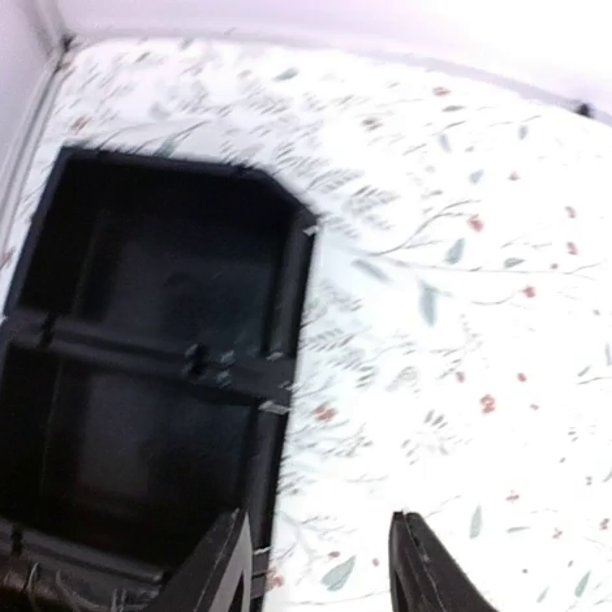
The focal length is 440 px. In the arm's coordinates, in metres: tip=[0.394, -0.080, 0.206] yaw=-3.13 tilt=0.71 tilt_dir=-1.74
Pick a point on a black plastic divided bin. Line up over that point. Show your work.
Black plastic divided bin: at (133, 257)
Going straight down, the gripper lands at: (278, 462)
Error right in the image ≈ -0.108 m
Error up in the image ≈ 0.139 m
Image right, in the arm's axes = (cos(yaw), sin(yaw)) = (cos(-3.13), sin(-3.13)) = (-1.000, -0.012)
Image up, in the arm's axes = (-sin(yaw), cos(yaw)) = (0.012, -1.000)
Move = error right × image right + error up × image up = -0.108 × (-1.000, -0.012) + 0.139 × (0.012, -1.000) = (0.110, -0.138) m
Target = tip + move = (0.394, -0.080) + (0.110, -0.138) = (0.504, -0.218) m
Distance to move = √(0.110² + (-0.138)²) = 0.176 m
Lined up to begin with (within 0.02 m)? 0.176 ≥ 0.02, so no
